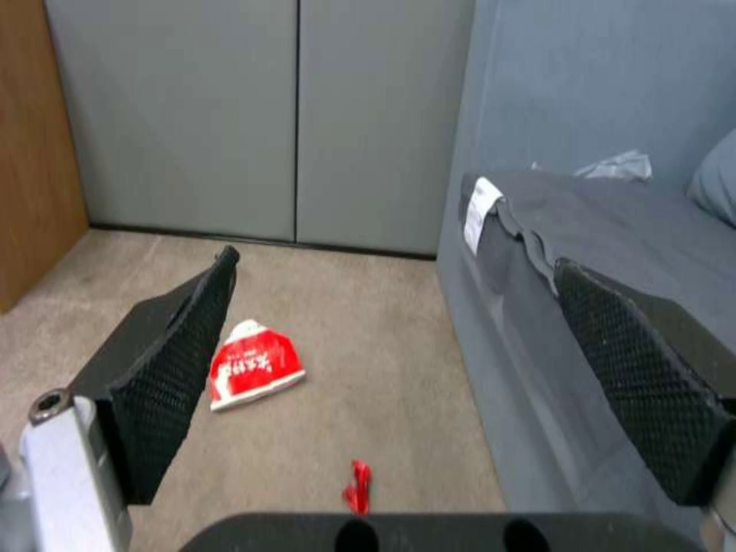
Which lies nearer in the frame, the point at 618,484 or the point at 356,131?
the point at 618,484

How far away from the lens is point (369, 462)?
1.908ft

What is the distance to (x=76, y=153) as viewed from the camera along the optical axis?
3.077ft

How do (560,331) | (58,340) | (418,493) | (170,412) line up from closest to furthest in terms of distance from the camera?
(170,412)
(560,331)
(418,493)
(58,340)

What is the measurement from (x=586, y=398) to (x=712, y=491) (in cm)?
30.2

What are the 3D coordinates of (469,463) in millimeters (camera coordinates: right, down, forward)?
(165, 227, 598)

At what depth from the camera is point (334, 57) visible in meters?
0.885

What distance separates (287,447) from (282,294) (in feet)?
1.151

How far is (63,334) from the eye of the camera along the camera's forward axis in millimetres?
718

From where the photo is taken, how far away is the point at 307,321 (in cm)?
82.4

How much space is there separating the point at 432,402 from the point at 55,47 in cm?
102.9

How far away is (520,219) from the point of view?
0.517m

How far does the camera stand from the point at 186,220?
1.023 metres

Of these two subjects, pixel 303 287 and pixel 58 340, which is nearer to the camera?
pixel 58 340

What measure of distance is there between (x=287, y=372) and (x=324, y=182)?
45.9 cm

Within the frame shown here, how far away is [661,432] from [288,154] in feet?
3.163

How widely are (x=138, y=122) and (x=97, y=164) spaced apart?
0.149 meters

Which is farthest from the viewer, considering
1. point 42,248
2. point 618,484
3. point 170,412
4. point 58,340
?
point 42,248

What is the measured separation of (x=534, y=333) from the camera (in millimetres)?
429

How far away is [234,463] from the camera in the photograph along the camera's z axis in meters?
0.556

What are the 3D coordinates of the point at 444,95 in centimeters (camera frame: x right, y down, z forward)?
(19.2, -33.9, 92.6)

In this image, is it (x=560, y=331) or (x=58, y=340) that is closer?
(x=560, y=331)

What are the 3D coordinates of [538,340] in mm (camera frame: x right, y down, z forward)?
(194, 54, 420)
